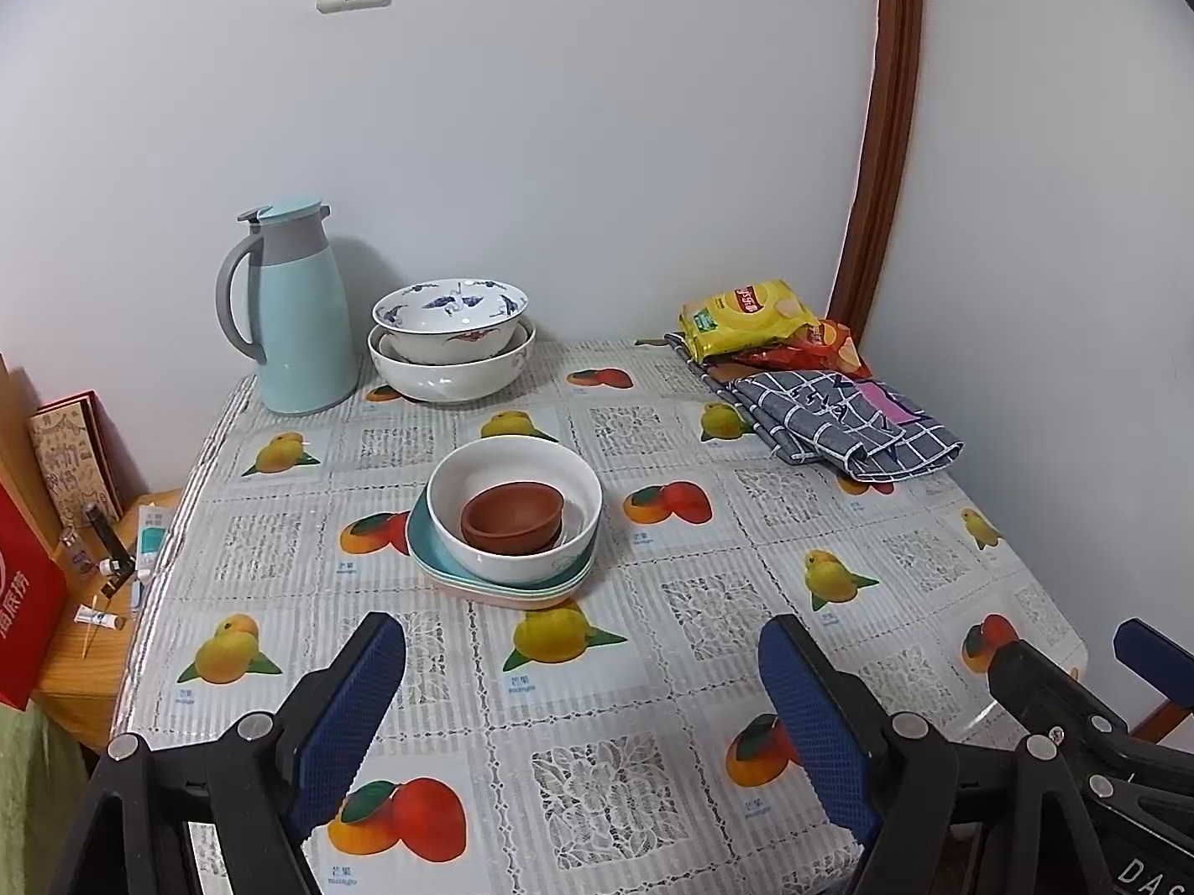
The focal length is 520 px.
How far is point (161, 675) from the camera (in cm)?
26.9
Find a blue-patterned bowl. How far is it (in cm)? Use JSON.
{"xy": [450, 316], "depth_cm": 62.8}
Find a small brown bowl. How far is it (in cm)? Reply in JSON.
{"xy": [513, 514], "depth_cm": 36.0}
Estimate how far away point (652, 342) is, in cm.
75.0
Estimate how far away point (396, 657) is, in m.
0.113
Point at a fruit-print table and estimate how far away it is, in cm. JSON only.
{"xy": [591, 781], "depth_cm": 27.1}
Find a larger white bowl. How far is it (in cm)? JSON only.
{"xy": [452, 373], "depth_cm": 50.5}
